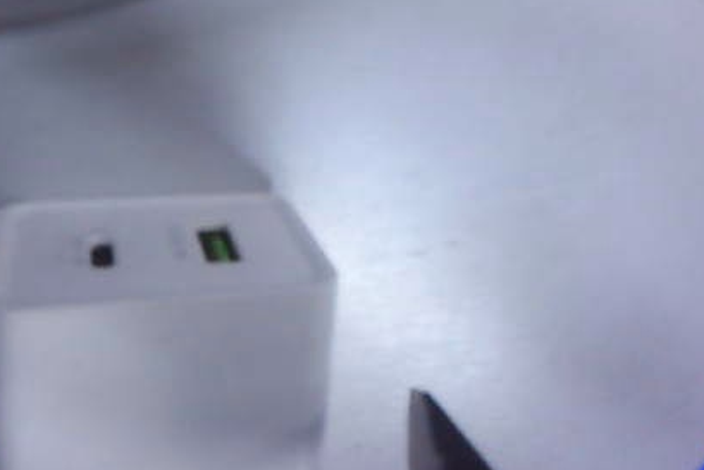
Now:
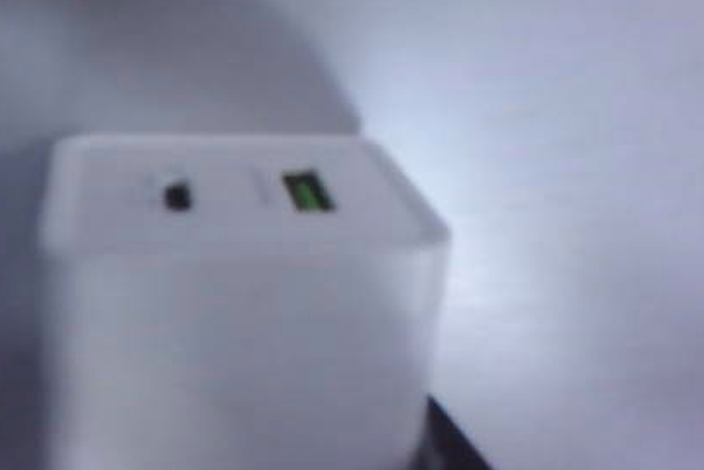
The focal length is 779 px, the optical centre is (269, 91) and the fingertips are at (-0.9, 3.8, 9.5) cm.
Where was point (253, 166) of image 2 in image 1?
[172, 224]
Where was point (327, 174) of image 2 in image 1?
[238, 229]
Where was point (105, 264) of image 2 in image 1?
[36, 317]
